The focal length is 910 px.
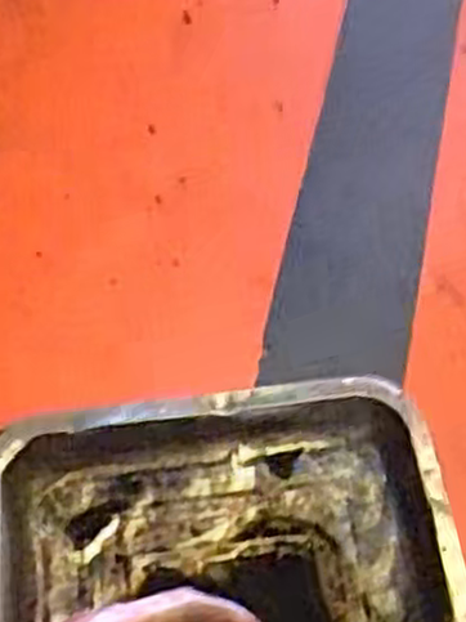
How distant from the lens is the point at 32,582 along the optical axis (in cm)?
53.2

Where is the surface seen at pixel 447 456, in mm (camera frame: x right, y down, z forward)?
(136, 91, 580)

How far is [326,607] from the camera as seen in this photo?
1.728 ft

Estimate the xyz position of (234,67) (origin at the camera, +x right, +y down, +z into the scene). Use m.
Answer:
(0.002, -0.205, 0.758)

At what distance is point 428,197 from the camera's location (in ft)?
2.253

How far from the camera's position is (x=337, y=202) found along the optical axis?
2.257 ft

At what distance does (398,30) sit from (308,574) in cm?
47.7

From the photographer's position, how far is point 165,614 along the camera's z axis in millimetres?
436

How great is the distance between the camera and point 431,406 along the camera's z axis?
0.602m

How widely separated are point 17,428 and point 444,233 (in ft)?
1.094

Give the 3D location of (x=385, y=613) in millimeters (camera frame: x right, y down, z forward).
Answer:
(86, 168, 518)

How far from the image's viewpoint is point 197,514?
553mm

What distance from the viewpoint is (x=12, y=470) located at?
548 mm

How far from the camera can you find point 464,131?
72.8 centimetres
